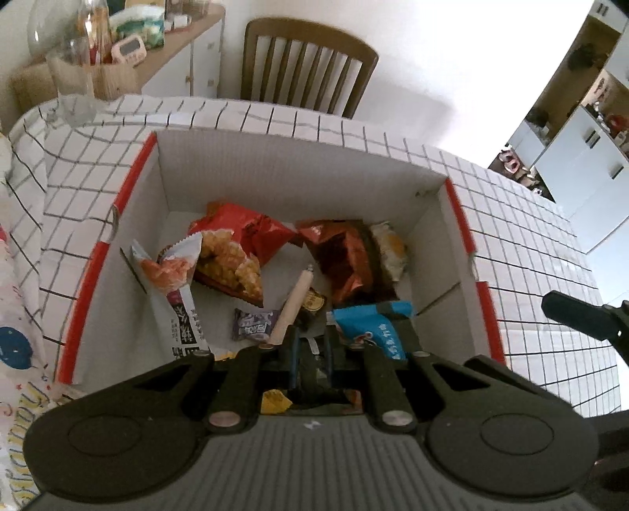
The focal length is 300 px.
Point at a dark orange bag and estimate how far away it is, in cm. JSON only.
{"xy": [342, 256], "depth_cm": 24.1}
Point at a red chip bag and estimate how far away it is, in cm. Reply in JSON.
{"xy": [244, 232], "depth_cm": 21.1}
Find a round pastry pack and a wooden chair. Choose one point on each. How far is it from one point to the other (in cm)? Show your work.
Round pastry pack: at (389, 248), depth ≈ 28.0 cm
Wooden chair: at (313, 34), depth ≈ 71.7 cm
Offset across the image ≈ 70.2 cm
Depth offset = 71.7 - 28.0 = 43.7 cm
Straight-line distance = √(offset across the image² + depth offset²) = √(70.2² + 43.7²) = 82.7 cm
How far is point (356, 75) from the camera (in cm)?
78.5
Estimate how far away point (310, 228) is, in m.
0.25
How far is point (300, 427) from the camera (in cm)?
5.5
